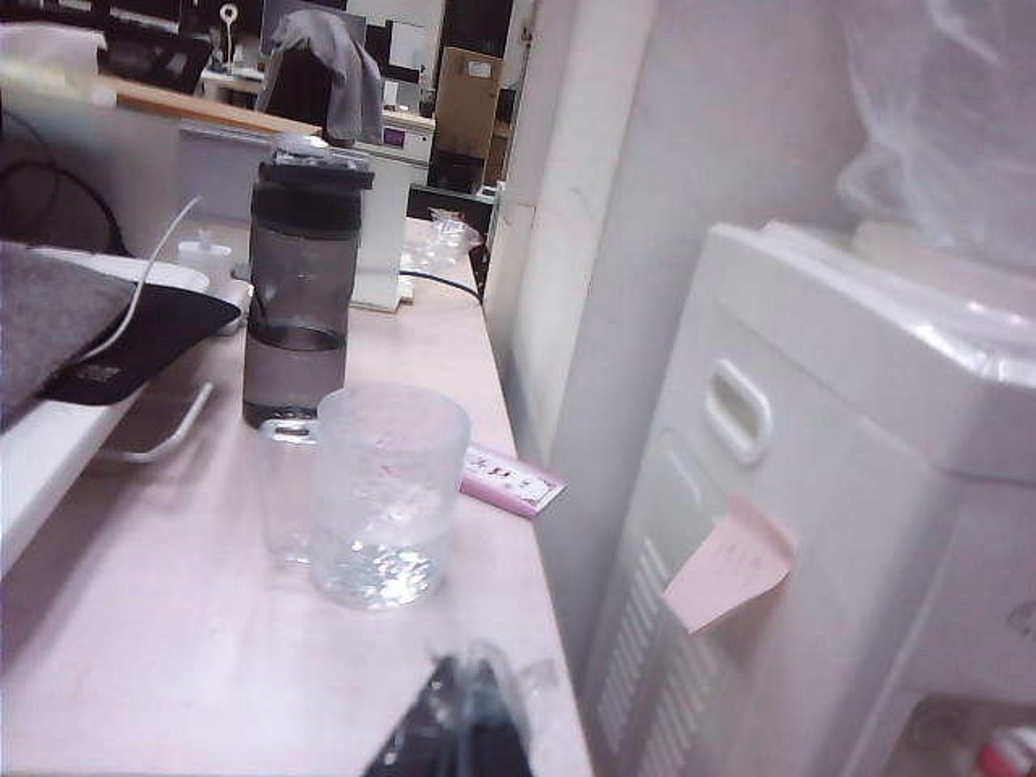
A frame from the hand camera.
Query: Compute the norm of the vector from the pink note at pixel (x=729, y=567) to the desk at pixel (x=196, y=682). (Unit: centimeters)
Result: Around 27.1 cm
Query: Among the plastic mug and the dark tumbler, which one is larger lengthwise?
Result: The dark tumbler
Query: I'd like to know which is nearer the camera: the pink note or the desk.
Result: The desk
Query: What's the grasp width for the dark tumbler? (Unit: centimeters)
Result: Around 6.8 cm
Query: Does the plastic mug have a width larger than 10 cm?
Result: Nope
